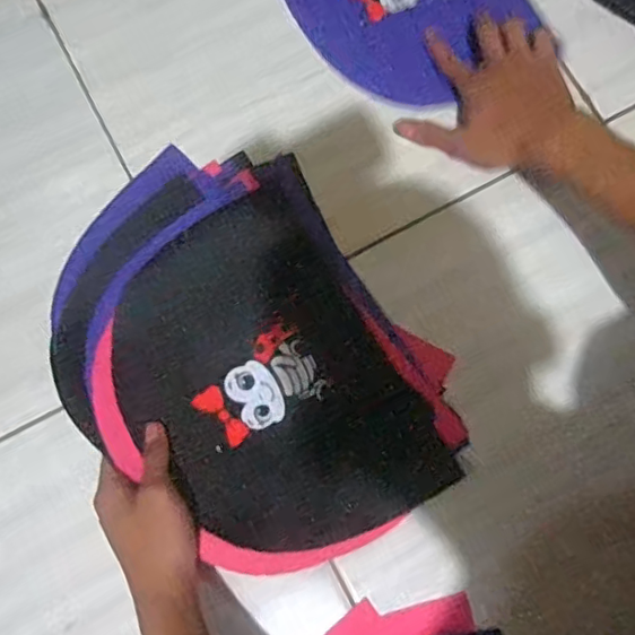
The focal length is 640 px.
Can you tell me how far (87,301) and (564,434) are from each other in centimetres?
40.4

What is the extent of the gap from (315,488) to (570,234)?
30.5 centimetres

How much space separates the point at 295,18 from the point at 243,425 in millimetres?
381

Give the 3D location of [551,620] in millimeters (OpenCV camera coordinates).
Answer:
(181, 235, 496)

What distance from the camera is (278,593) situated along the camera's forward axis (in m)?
0.490

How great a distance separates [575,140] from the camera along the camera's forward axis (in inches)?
18.61

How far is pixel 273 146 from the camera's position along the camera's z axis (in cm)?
56.6

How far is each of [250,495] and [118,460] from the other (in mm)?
103

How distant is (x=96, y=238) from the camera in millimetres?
547

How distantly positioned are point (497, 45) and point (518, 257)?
183mm

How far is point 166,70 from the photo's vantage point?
604 millimetres

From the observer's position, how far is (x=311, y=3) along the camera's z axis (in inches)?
23.77

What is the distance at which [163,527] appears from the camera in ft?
1.436

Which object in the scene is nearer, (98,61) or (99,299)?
(99,299)

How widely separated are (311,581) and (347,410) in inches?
5.28

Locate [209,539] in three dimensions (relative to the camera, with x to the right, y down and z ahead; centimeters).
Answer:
(-8.0, 16.4, 47.3)

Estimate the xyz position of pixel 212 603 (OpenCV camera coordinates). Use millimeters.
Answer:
(-83, 226, 507)

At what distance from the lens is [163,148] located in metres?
0.579

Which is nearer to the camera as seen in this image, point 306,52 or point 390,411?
point 390,411

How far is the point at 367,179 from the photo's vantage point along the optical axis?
0.567 metres
